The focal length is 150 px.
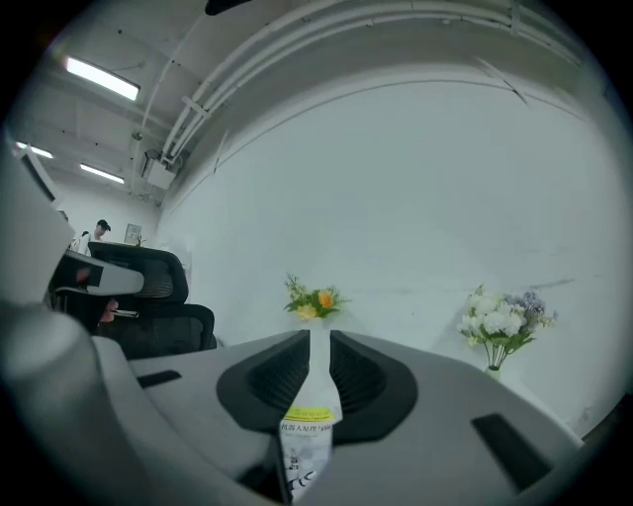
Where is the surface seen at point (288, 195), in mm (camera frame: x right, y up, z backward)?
(-141, 281, -673)

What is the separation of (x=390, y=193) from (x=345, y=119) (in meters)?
0.522

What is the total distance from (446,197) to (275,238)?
675 mm

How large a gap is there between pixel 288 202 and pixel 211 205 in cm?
94.9

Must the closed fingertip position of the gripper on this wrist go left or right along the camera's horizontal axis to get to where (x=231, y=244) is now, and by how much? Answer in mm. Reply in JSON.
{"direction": "left", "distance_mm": 512}

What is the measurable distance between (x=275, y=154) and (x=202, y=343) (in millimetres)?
1013

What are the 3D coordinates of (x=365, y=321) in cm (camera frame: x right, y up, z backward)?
(14.6, -20.9, -42.7)

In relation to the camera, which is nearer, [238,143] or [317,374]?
[317,374]

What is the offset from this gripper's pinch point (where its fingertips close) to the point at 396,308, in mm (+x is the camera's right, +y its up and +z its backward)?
(236, -107, -288)

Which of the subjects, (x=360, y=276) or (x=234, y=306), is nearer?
(x=360, y=276)

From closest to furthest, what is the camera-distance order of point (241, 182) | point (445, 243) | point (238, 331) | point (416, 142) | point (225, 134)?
point (445, 243)
point (416, 142)
point (238, 331)
point (241, 182)
point (225, 134)

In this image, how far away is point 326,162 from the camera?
0.605m

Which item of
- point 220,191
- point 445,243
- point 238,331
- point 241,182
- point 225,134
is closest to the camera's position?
point 445,243

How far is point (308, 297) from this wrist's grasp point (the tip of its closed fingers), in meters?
0.325

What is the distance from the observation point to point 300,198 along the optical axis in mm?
635

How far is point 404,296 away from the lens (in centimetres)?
39.1

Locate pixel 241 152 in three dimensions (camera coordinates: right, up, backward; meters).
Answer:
(-0.652, 0.870, -1.050)

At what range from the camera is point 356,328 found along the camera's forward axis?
1.425 ft

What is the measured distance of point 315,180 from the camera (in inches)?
24.28

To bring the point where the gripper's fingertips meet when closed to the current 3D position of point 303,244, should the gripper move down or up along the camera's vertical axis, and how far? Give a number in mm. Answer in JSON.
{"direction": "up", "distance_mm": 91}

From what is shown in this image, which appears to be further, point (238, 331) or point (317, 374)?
point (238, 331)

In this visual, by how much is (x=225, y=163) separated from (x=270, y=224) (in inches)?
43.97

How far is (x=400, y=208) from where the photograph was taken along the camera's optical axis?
43.8 centimetres

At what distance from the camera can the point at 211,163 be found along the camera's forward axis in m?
1.433

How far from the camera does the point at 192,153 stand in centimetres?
227.7

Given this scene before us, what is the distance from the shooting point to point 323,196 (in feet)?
1.900

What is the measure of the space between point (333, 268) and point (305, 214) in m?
0.256
